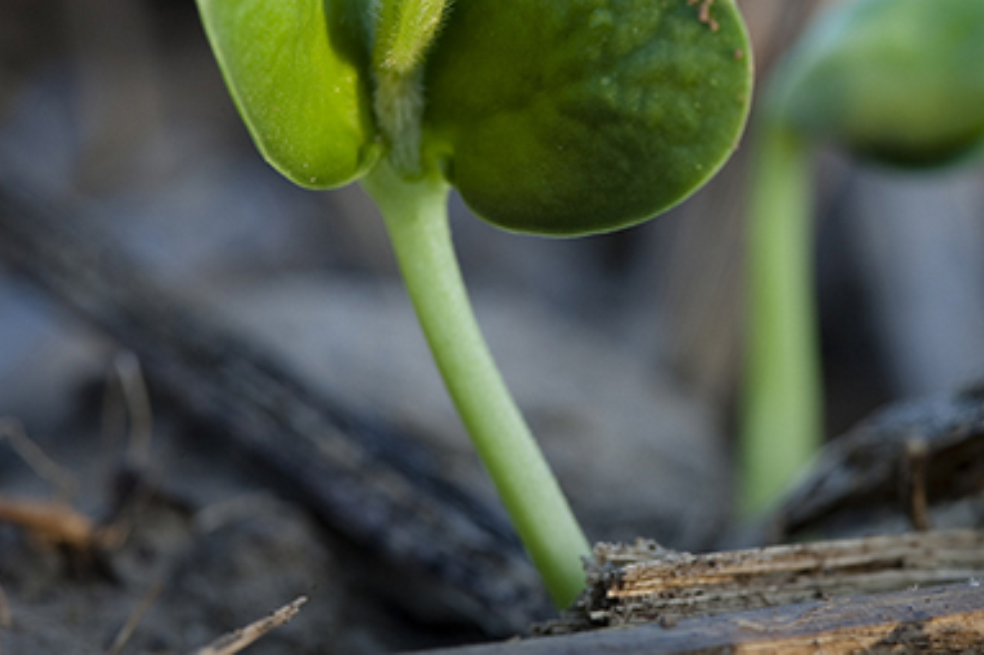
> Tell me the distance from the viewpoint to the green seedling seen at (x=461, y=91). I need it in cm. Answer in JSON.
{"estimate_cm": 10.0}
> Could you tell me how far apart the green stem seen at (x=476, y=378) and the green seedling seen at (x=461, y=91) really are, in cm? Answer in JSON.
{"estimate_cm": 1.4}
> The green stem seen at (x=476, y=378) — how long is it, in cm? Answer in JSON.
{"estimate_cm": 2.4}
